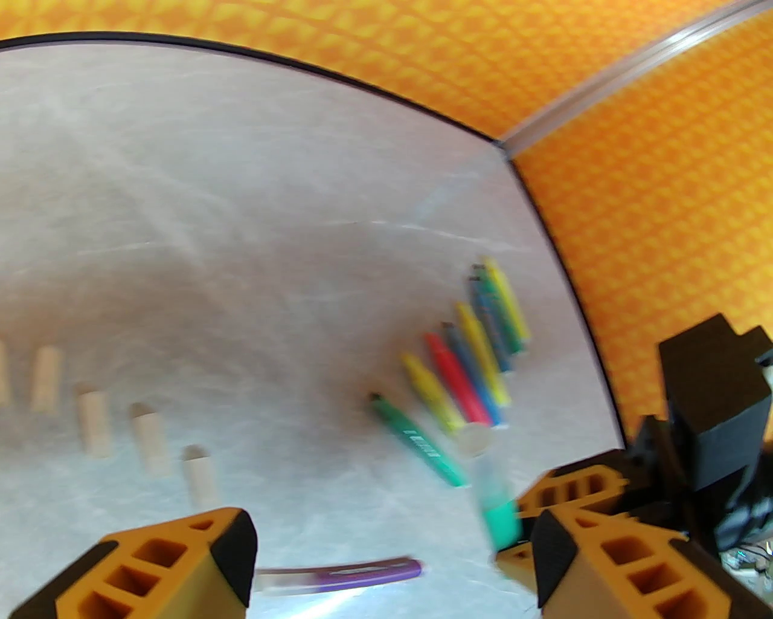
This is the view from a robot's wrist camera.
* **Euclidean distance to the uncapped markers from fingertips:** 34 cm
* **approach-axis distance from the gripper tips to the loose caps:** 8 cm
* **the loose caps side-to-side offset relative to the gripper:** 16 cm to the left
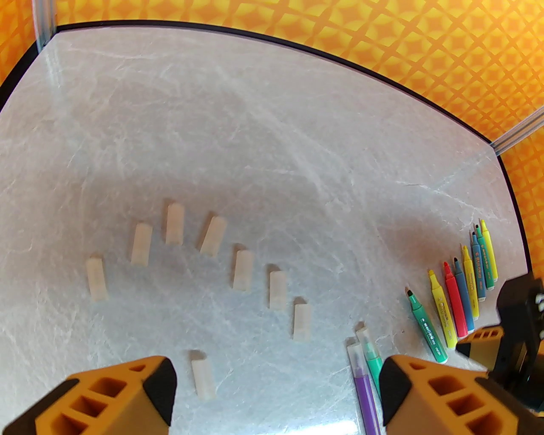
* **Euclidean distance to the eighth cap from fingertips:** 16 cm
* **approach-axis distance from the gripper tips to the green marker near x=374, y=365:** 10 cm
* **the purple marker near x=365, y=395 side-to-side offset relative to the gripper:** 11 cm to the right
